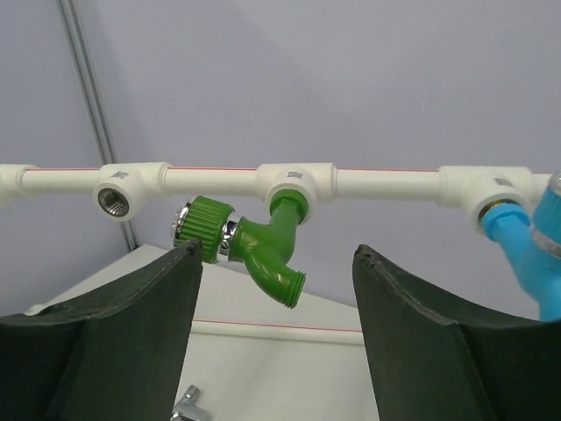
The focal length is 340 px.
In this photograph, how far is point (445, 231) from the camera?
0.547 meters

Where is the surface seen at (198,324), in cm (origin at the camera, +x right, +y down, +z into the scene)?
(-16.6, 22.7, 68.2)

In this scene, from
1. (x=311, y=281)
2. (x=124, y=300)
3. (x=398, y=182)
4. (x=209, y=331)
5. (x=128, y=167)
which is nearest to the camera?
(x=124, y=300)

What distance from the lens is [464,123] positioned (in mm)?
474

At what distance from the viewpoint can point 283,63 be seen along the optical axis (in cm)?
57.2

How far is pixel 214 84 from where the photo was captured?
0.657 meters

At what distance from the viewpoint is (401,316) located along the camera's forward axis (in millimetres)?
90

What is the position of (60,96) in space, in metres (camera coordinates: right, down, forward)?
(-0.503, -0.259, 0.770)

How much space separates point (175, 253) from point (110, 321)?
55mm

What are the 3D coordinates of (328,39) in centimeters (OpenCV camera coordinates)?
(7.1, -26.0, 52.1)

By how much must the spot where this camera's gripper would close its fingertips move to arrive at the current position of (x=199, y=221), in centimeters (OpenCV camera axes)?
(-4.4, -1.2, 4.5)

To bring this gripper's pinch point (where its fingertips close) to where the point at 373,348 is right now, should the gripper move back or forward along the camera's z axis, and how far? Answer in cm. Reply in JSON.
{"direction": "back", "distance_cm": 3.3}

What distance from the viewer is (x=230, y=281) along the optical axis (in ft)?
2.669

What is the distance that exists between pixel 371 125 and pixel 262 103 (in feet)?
0.665

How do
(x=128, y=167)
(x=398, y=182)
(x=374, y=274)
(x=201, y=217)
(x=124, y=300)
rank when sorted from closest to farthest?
(x=124, y=300) < (x=374, y=274) < (x=201, y=217) < (x=398, y=182) < (x=128, y=167)

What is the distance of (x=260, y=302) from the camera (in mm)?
737

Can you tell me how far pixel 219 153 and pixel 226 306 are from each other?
0.326 metres

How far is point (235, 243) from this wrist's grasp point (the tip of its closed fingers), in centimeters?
5.0

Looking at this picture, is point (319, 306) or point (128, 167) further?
point (319, 306)

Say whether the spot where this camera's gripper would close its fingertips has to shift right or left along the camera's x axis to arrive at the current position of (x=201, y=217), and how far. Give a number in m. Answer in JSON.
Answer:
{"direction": "left", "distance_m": 0.043}

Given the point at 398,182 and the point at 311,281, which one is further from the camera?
the point at 311,281

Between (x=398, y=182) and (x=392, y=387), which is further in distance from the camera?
(x=398, y=182)

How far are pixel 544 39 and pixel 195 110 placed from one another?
0.576m

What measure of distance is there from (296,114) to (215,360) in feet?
1.487

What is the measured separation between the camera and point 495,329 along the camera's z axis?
5.2 cm

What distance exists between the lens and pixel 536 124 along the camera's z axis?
43.4cm

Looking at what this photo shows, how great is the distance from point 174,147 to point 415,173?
63.0 cm
